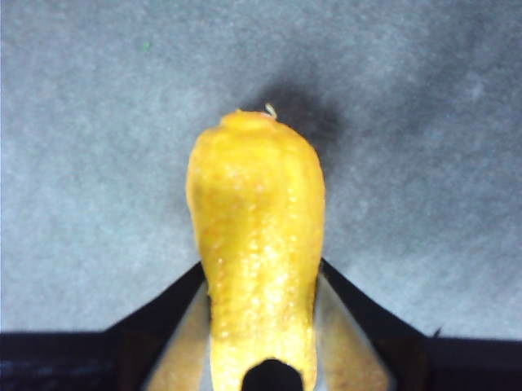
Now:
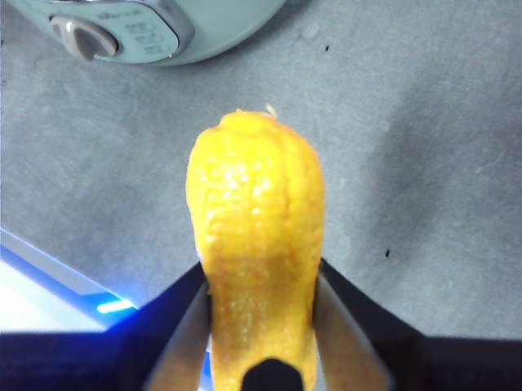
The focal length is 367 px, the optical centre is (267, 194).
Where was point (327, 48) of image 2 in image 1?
out of view
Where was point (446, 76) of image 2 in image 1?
out of view
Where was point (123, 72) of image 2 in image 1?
out of view
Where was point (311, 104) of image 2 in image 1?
[306, 23]
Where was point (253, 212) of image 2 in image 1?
moved
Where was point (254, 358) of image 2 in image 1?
moved
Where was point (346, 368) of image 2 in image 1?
on the gripper
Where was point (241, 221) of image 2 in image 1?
moved
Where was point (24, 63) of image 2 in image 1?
out of view
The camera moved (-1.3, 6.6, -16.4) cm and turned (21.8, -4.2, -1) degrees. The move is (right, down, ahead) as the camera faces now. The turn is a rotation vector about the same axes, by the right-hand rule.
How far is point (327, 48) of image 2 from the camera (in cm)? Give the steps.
In image 1: out of view, so can't triangulate
Depth by eye ~ 29.9 cm
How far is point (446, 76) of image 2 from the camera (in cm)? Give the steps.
In image 1: out of view, so can't triangulate
Depth by eye ~ 28.0 cm
